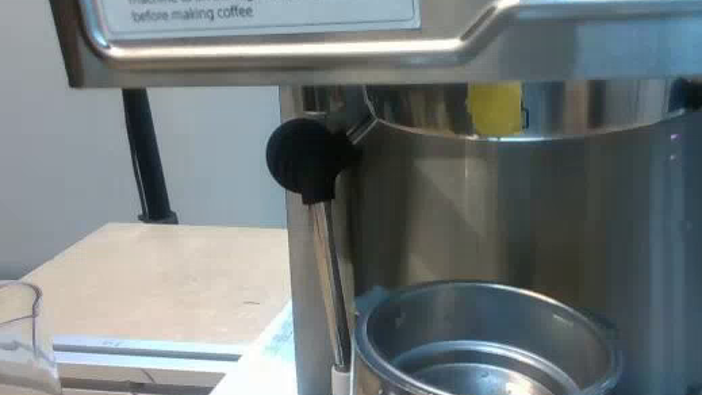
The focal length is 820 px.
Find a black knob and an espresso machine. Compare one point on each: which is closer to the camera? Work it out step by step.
Black knob: at (307, 156), depth ≈ 29.3 cm
Espresso machine: at (593, 125), depth ≈ 18.9 cm
Compare the depths: 18.9 < 29.3
Closer to the camera: espresso machine
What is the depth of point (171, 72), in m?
0.180
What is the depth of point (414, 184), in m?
0.303
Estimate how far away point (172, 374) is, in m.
0.470
